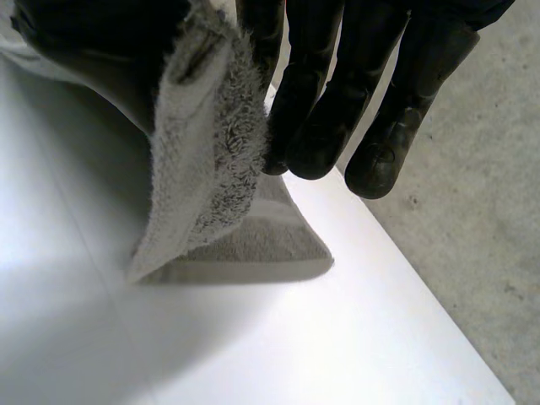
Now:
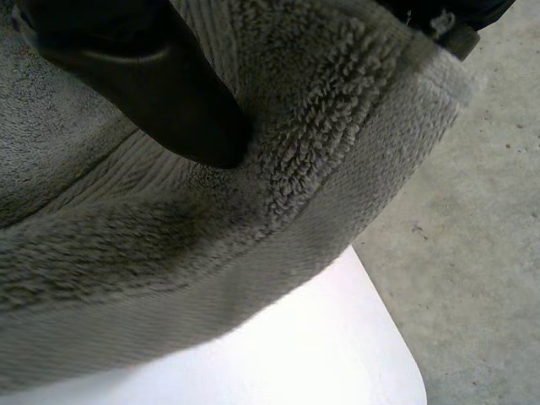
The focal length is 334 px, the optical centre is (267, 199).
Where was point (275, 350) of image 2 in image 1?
out of view
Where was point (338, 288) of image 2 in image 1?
[447, 353]
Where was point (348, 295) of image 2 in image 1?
[456, 360]
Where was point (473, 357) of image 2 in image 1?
out of view
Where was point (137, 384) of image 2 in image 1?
out of view
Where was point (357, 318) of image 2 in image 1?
[471, 383]
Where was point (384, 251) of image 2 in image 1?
[478, 313]
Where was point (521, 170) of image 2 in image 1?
out of view
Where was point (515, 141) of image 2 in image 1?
out of view
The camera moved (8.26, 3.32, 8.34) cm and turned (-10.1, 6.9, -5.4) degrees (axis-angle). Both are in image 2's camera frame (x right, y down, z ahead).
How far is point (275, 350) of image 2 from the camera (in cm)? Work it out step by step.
Same point in image 1: out of view, so can't triangulate
Estimated depth ~ 28.4 cm
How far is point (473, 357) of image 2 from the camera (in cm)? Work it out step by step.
Same point in image 1: out of view, so can't triangulate
Estimated depth ~ 51.0 cm
